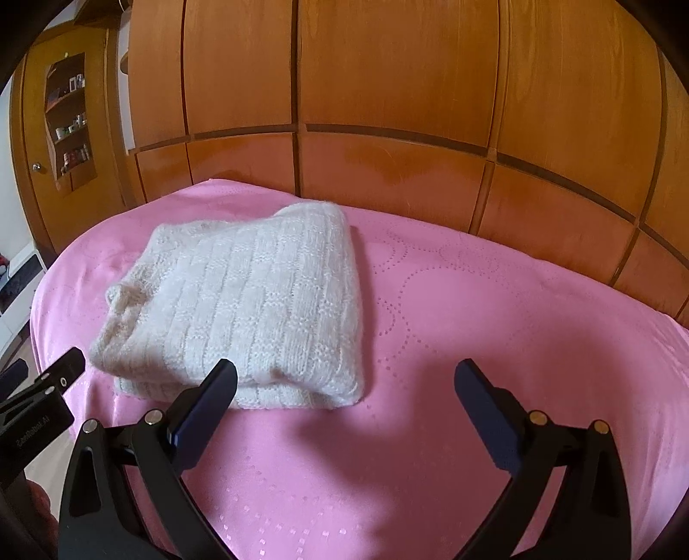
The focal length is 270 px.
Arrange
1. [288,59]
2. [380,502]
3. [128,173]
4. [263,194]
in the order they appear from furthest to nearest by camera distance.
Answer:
[128,173] > [263,194] > [288,59] > [380,502]

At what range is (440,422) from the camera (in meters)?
0.165

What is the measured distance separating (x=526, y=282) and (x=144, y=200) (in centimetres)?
111.4

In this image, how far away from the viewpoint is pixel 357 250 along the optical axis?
0.354 m

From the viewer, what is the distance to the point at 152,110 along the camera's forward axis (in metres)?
0.485

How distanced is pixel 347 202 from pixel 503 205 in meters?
0.302

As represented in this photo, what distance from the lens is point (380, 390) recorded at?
18.8 centimetres

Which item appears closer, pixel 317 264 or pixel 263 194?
pixel 317 264

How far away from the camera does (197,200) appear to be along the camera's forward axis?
1.587 feet

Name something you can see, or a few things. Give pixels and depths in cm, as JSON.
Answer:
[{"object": "wooden panelled wall", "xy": [388, 86], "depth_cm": 34.1}]

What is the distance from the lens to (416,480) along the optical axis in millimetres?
131

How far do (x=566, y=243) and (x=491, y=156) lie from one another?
0.227 metres

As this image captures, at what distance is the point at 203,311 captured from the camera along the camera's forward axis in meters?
0.164

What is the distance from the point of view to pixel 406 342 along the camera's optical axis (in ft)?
0.748

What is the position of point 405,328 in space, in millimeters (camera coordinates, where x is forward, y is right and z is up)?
(241, 60, -40)

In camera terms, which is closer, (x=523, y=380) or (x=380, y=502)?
(x=380, y=502)

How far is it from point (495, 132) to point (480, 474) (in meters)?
0.457

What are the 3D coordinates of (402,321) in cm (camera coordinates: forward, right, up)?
(24.9, 5.9, -3.4)
